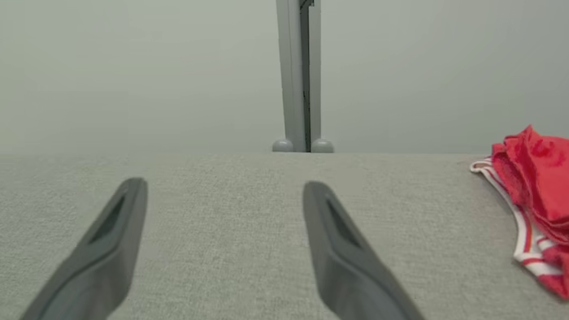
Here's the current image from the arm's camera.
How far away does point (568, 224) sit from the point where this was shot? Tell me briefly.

In this image, the depth of point (568, 224) is roughly 244 mm.

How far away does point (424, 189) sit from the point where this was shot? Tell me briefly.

In this image, the depth of point (424, 189) is roughly 346 mm.

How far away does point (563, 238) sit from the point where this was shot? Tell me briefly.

In this image, the depth of point (563, 238) is roughly 246 mm.

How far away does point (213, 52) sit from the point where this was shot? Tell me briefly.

In this image, the depth of point (213, 52) is roughly 666 mm.

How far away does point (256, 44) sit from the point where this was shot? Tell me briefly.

In this image, the depth of point (256, 44) is roughly 650 mm.

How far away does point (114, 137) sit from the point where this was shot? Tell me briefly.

In this image, the depth of point (114, 137) is roughly 779 mm.

